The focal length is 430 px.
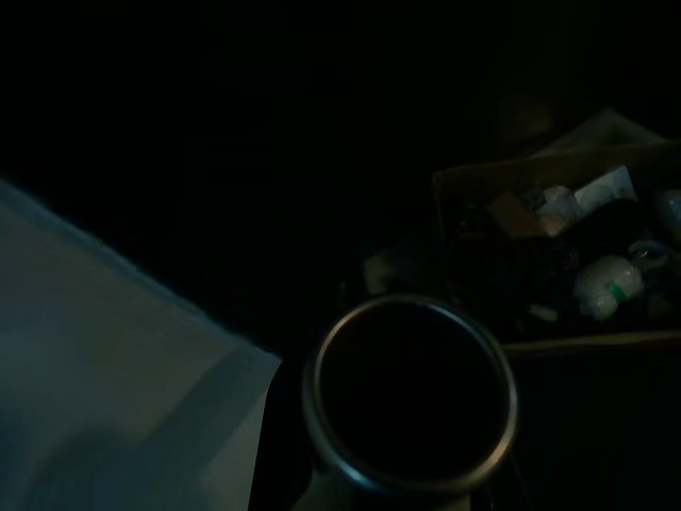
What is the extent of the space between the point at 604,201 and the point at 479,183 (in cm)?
17.2

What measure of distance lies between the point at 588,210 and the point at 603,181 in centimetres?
4.6

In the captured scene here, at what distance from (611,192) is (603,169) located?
0.040m

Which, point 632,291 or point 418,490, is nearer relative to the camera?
point 418,490

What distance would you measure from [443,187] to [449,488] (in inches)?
22.55

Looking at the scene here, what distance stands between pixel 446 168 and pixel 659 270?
29.8 centimetres

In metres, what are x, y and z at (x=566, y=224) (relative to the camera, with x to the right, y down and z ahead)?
(0.319, -0.047, 0.597)

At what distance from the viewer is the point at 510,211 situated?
1.932 feet

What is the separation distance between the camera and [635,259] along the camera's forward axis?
540 millimetres

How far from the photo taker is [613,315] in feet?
1.766

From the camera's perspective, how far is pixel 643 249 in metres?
0.545

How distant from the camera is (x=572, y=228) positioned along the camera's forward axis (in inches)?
22.99

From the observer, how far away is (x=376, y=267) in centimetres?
67.9

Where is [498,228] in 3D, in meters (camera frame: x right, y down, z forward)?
(0.220, -0.040, 0.591)

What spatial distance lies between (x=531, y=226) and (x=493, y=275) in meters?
0.112

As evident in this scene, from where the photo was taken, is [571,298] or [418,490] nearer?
[418,490]

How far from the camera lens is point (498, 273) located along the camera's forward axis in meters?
0.523

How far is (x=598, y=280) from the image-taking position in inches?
20.31

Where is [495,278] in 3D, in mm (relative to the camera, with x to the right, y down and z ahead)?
(191, 26, 526)

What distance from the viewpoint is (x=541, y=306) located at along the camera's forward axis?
1.747 feet
